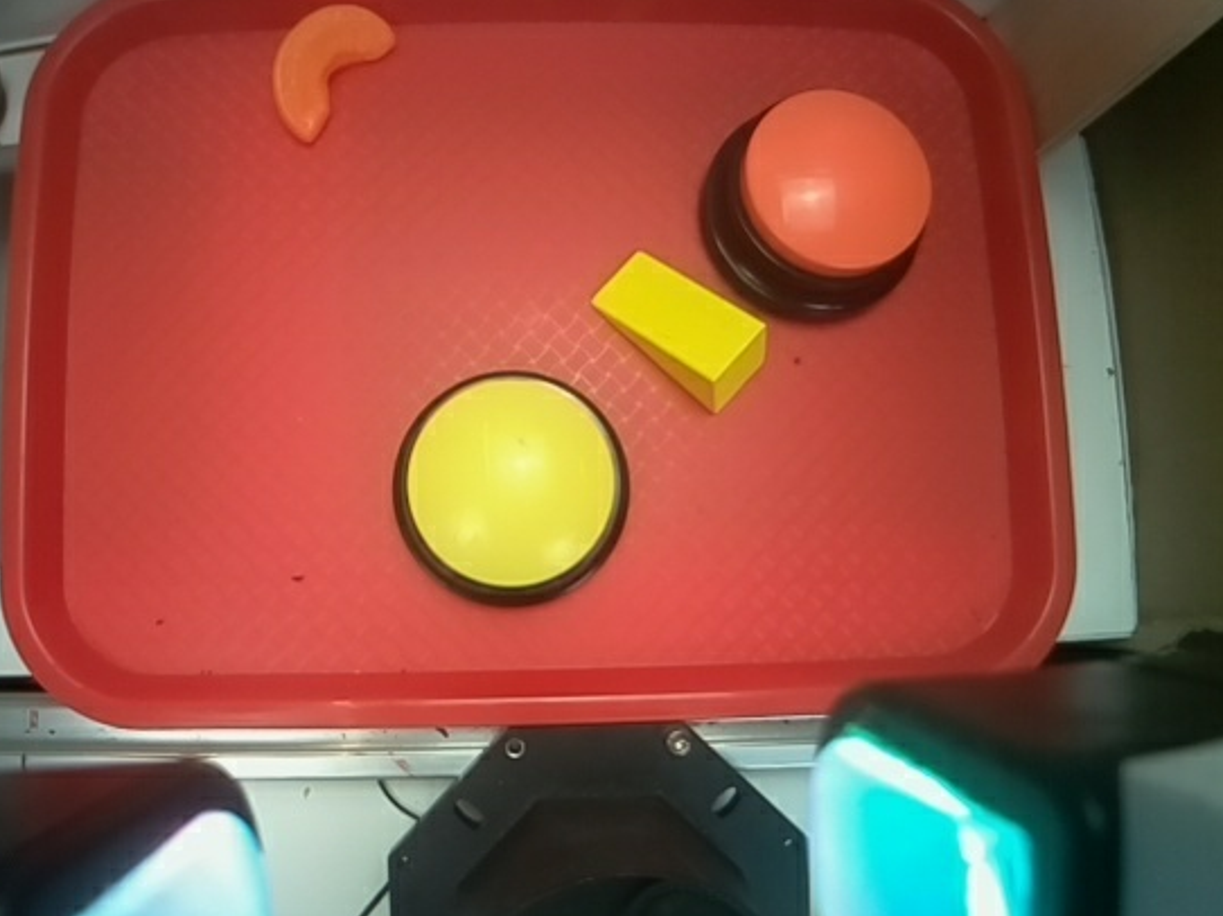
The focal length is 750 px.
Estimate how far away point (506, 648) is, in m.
0.30
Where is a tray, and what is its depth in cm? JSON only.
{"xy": [199, 639], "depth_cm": 30.0}
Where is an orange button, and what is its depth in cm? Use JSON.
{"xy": [833, 174], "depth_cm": 27.4}
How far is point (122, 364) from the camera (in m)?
0.31
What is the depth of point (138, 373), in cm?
30.6
